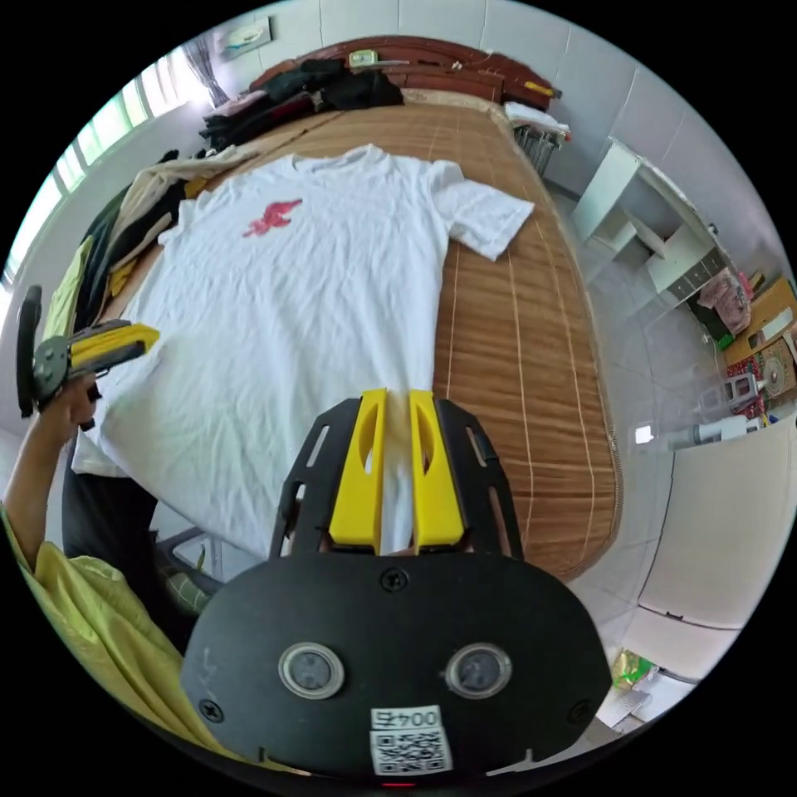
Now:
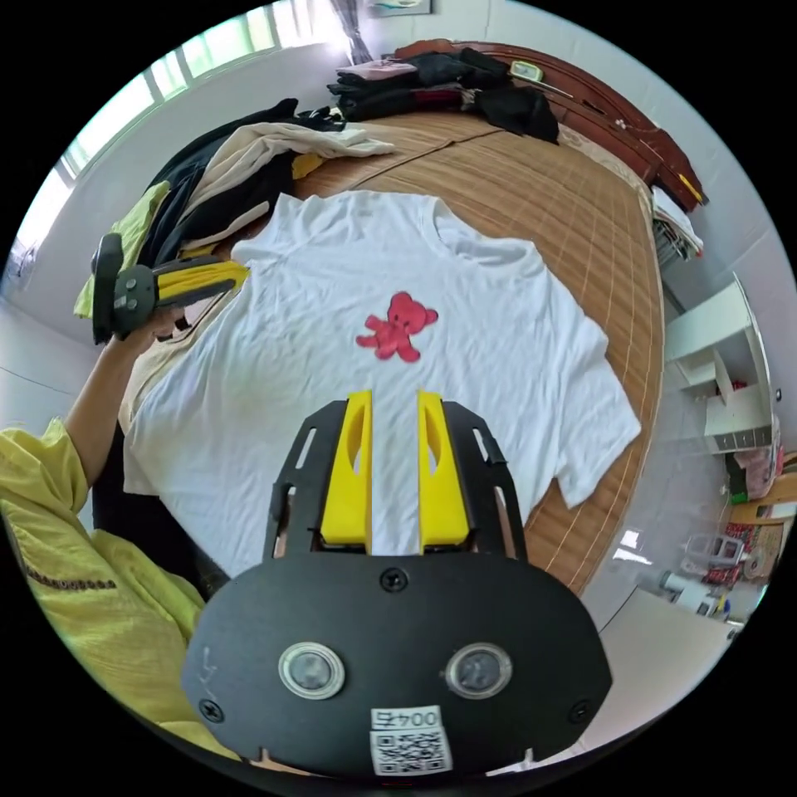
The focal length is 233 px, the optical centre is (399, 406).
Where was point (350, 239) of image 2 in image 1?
[234, 199]
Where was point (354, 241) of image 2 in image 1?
[236, 199]
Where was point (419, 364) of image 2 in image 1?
[292, 222]
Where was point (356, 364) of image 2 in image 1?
[242, 243]
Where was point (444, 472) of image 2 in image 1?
moved
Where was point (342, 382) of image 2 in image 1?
[232, 257]
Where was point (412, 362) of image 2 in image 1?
[286, 223]
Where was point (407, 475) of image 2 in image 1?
[293, 277]
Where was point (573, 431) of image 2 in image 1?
[454, 212]
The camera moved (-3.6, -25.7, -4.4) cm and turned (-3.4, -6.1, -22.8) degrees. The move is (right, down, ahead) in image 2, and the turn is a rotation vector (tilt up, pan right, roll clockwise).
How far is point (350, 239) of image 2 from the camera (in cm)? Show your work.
In image 1: (234, 199)
Lens distortion: too large to triangulate
Depth by eye ≈ 32.1 cm
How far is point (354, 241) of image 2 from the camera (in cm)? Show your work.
In image 1: (236, 199)
Lens distortion: too large to triangulate
Depth by eye ≈ 32.1 cm
